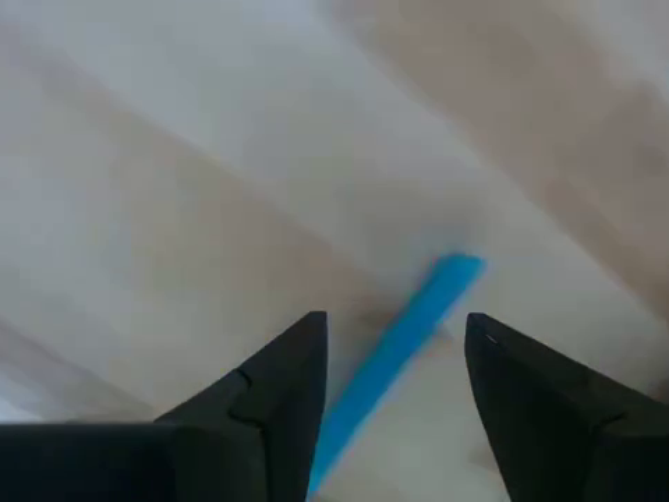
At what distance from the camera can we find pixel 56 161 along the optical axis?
0.440 ft

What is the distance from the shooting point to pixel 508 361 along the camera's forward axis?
0.265 ft

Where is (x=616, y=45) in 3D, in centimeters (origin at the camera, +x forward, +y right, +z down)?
(13.1, 8.4, -6.2)

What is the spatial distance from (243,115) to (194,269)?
0.05 m

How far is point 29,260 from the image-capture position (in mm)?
141

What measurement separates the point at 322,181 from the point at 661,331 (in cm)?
13.2

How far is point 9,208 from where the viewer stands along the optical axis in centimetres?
13.7

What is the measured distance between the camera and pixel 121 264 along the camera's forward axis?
5.63 inches

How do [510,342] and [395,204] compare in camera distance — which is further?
[395,204]

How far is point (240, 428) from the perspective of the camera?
0.06 m

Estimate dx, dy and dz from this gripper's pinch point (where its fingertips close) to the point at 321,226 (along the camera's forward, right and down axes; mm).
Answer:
(34, -19, -26)

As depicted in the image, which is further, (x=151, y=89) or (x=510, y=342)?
(x=151, y=89)

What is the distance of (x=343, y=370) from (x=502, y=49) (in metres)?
0.11

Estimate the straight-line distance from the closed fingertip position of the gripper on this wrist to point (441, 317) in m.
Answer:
0.05

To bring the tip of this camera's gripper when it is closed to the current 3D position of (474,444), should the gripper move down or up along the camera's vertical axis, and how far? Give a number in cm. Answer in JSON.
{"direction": "down", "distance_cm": 5.3}

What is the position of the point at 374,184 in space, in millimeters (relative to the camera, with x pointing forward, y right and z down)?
(140, 12, -20)

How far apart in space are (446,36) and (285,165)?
6.0 cm

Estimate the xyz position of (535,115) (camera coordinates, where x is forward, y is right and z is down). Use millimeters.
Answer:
(136, 62, -42)

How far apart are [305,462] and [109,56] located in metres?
0.12

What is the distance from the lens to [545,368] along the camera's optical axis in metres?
0.07

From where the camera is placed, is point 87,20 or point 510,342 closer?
point 510,342

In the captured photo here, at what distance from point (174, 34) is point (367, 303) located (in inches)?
3.82

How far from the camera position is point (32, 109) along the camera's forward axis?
13.0cm

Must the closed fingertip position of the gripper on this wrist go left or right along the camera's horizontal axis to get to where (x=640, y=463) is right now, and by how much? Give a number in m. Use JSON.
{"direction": "right", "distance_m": 0.019}

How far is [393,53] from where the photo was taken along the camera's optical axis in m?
0.13
